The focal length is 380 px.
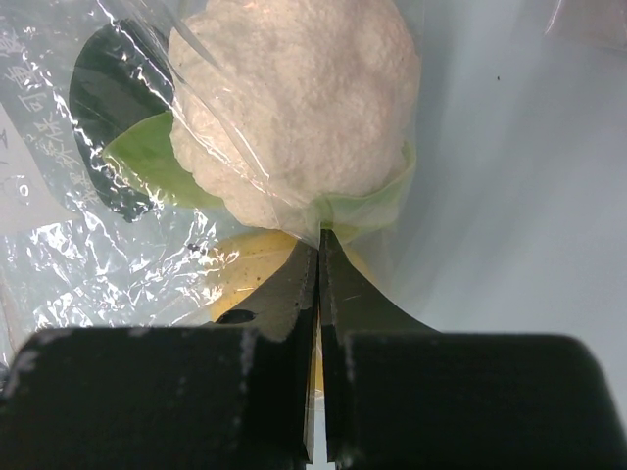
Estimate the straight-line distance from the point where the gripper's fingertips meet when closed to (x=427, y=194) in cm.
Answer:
9.2

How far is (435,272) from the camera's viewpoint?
0.20 meters

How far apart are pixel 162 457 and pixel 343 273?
84mm

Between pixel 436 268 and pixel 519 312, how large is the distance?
4.9cm

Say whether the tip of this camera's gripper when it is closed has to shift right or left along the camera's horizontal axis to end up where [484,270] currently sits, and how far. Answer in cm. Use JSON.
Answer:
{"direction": "right", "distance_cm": 9.7}

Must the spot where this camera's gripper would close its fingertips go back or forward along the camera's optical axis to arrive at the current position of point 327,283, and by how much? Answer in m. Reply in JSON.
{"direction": "back", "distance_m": 0.049}

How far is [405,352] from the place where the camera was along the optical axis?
0.099 feet

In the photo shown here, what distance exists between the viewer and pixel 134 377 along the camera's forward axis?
0.03 meters

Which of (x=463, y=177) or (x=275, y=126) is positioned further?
(x=463, y=177)

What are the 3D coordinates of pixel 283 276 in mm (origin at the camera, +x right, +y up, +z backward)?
(-6, -14, -105)

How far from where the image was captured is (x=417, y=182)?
0.20 meters

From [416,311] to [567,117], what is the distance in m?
0.12

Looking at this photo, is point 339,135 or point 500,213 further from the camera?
point 500,213

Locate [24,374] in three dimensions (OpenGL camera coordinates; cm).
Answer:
(-2.3, -1.3, -3.1)

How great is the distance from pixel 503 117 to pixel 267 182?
0.13m

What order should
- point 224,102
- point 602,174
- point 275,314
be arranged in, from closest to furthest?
point 275,314
point 224,102
point 602,174

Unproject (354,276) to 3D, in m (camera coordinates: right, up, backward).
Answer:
(0.013, -0.014, -0.105)

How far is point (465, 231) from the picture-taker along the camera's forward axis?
0.654ft

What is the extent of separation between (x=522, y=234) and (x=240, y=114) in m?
0.15

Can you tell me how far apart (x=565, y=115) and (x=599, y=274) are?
0.269ft

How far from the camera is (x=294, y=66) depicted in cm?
14.7

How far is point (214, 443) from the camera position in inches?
1.12

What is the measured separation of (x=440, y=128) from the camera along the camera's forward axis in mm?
199

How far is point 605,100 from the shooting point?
17.5 centimetres

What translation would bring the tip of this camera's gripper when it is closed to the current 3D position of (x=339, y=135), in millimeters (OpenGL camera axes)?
(15, 53, -4)

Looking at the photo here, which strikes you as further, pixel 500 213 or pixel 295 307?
pixel 500 213

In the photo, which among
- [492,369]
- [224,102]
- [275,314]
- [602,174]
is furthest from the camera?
[602,174]
